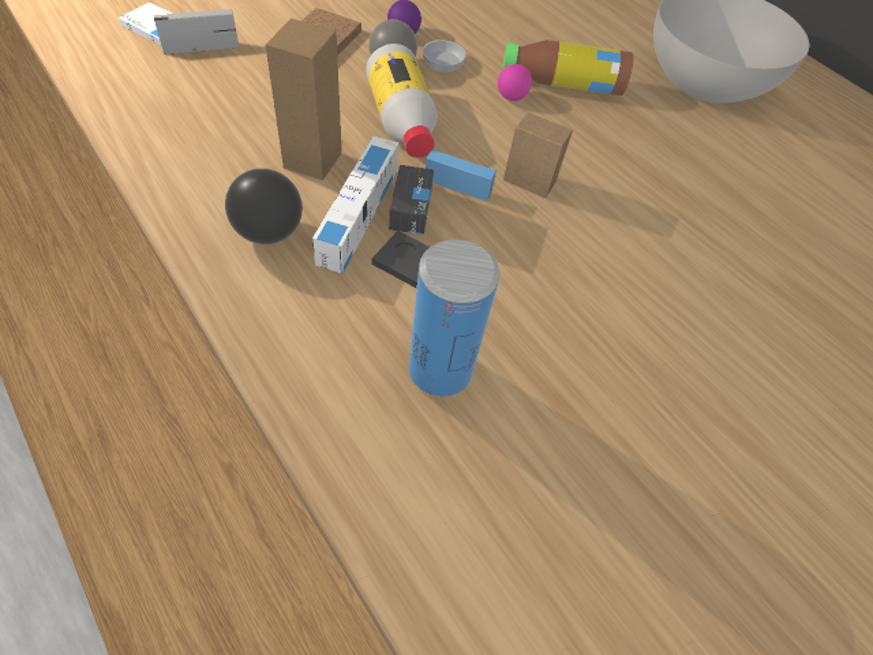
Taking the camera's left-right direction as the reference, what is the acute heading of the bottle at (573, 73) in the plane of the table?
6°
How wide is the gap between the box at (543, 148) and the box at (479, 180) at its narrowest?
2cm
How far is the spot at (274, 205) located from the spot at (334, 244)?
6cm
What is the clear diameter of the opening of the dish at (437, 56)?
5cm
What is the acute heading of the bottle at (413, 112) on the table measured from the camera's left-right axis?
75°
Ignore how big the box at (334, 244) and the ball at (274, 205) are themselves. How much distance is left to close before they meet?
2cm
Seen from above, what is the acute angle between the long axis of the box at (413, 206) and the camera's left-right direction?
84°
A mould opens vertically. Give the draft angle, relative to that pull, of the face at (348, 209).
90°
